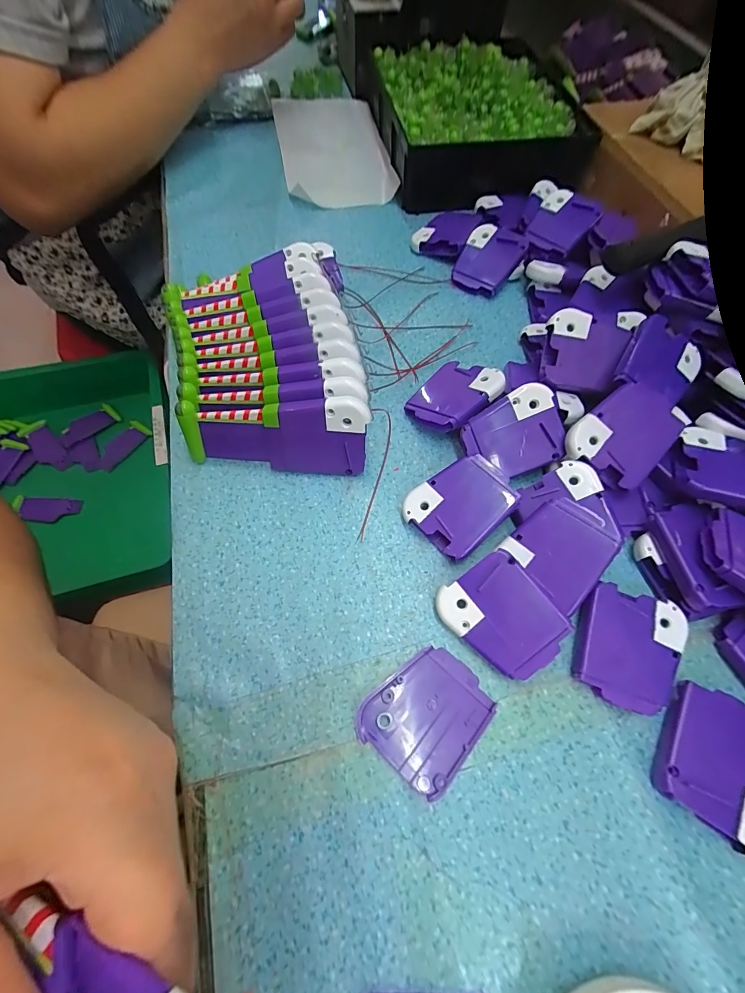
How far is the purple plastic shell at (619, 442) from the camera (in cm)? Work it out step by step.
Edge pixels: (658, 391), (595, 470)
Actual size ≈ 6.3 cm
Size in pixels = √((658 − 595)² + (470 − 391)²) = 101 px
Focal length ≈ 400 px
Distance from the camera = focal length × actual size / size in pixels = 400 × 6.3 / 101 = 25.0 cm
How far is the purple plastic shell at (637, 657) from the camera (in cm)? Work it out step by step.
Edge pixels: (644, 595), (610, 704)
Actual size ≈ 6.2 cm
Size in pixels = √((644 − 610)² + (704 − 595)²) = 114 px
Distance from the camera = focal length × actual size / size in pixels = 400 × 6.2 / 114 = 21.8 cm
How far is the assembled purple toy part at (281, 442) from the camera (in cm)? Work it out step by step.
Edge pixels: (184, 438), (365, 438)
Actual size ≈ 11.8 cm
Size in pixels = 365 − 184 = 181 px
Distance from the camera = focal length × actual size / size in pixels = 400 × 11.8 / 181 = 26.1 cm
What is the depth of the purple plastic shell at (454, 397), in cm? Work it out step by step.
Edge pixels: (424, 424), (495, 368)
Actual size ≈ 6.6 cm
Size in pixels = √((495 − 424)² + (424 − 368)²) = 90 px
Distance from the camera = focal length × actual size / size in pixels = 400 × 6.6 / 90 = 29.3 cm
